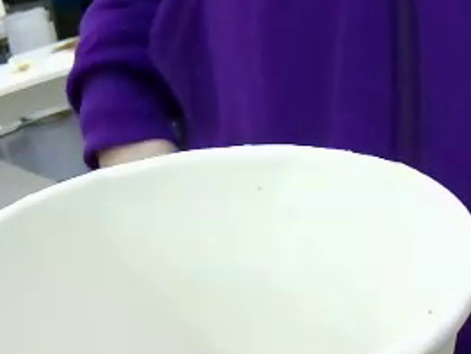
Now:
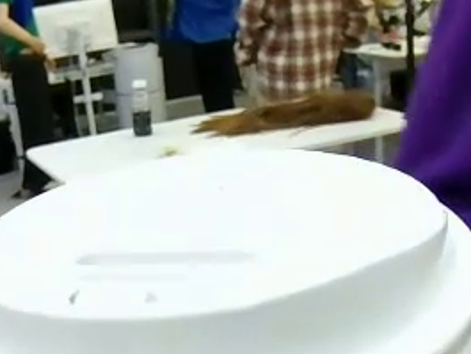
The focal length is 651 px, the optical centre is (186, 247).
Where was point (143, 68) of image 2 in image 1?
[33, 34]
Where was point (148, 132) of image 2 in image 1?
[8, 61]
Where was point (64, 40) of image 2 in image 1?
out of view
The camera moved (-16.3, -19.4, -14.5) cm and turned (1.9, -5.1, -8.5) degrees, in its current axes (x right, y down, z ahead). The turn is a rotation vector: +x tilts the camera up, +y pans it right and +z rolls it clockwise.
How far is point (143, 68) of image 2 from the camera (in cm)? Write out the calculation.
Same point in image 1: (33, 34)
Lens distortion: too large to triangulate
Depth ≈ 470.6 cm
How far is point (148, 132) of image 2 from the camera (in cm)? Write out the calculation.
Same point in image 1: (8, 61)
Lens distortion: too large to triangulate
Depth ≈ 206.6 cm
